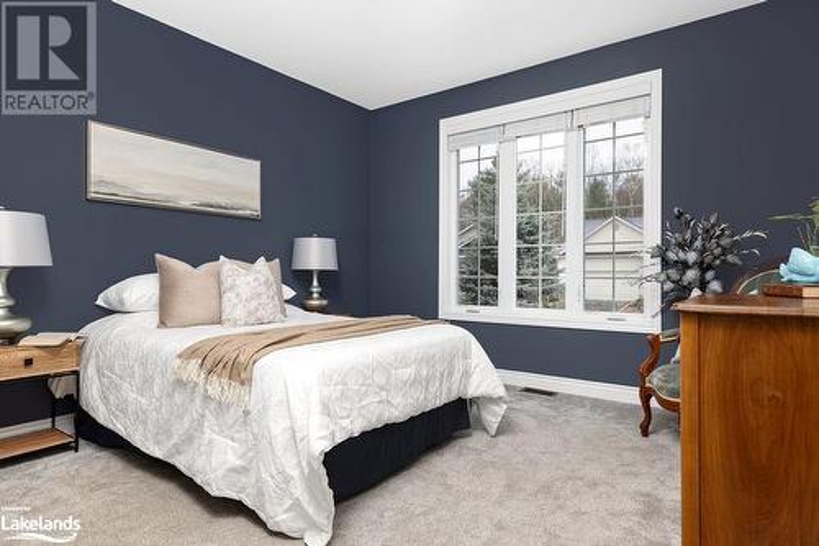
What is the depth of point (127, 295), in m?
2.97
